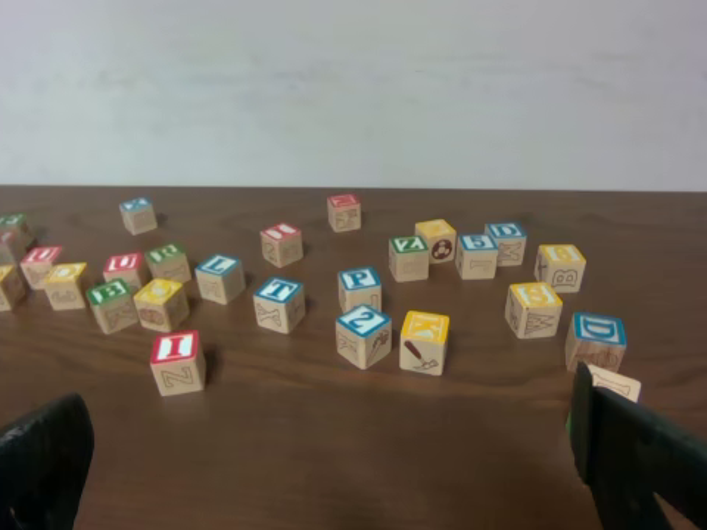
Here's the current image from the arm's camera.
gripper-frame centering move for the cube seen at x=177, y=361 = left 10.1 centimetres and down 12.0 centimetres
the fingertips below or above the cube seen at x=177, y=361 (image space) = below
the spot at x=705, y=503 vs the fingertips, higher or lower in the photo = lower
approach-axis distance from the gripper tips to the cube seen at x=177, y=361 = 18.8 centimetres
